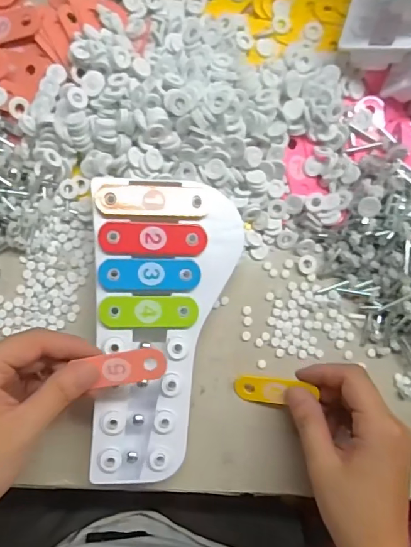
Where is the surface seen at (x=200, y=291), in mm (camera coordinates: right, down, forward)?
(-4, 14, 347)

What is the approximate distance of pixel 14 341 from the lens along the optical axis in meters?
0.27

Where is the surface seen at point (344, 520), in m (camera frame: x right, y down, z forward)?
(0.094, 0.169, 0.306)

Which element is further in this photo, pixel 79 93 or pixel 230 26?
pixel 230 26

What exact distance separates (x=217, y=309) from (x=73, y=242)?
132 mm

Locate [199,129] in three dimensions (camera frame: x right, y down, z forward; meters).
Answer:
(-0.006, -0.106, 0.360)

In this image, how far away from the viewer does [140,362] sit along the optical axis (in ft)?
0.97

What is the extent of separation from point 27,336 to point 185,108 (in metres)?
0.20

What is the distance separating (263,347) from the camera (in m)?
0.39

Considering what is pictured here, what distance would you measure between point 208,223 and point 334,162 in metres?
0.12

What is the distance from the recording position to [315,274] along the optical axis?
1.330 ft

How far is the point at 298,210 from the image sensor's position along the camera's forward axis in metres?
0.40

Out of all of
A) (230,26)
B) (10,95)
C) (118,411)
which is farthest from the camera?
(230,26)

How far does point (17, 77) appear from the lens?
1.201 feet

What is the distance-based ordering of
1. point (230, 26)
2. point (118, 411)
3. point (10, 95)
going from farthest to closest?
point (230, 26)
point (10, 95)
point (118, 411)

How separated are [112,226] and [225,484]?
0.23 metres

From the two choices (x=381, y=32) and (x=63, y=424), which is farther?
(x=381, y=32)

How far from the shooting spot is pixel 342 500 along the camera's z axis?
1.012 ft

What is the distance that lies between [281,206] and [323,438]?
18.7 centimetres

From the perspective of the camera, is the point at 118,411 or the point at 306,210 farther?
the point at 306,210

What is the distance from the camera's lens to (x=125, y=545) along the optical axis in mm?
372

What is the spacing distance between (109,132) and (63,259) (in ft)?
0.34

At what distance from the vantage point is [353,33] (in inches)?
15.15
